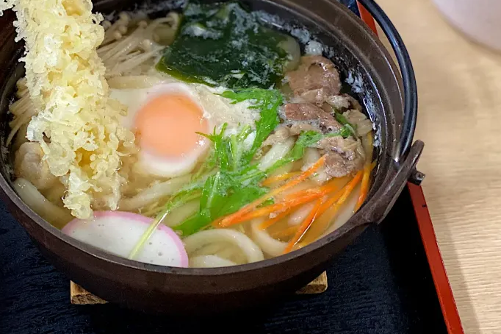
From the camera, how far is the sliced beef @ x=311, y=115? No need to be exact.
approx. 44 cm
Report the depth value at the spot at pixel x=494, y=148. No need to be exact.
approx. 48 cm
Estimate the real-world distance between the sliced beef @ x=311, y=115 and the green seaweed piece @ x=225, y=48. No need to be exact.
approx. 6 cm
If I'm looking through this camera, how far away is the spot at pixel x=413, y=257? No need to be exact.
approx. 43 cm
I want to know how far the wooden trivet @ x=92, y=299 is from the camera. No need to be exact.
approx. 41 cm
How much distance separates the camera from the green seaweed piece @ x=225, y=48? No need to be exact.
approx. 47 cm
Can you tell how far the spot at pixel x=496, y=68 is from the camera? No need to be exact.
approx. 52 cm
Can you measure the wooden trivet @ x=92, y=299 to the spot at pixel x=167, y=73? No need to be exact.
approx. 12 cm
